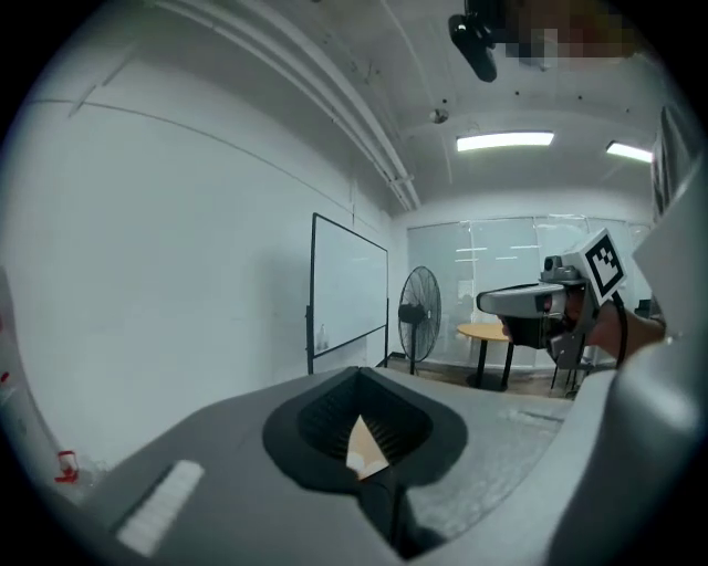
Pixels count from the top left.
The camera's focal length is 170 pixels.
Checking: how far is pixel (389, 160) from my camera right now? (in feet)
4.8 ft
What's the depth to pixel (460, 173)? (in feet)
6.7 ft
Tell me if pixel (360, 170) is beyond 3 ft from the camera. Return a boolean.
true
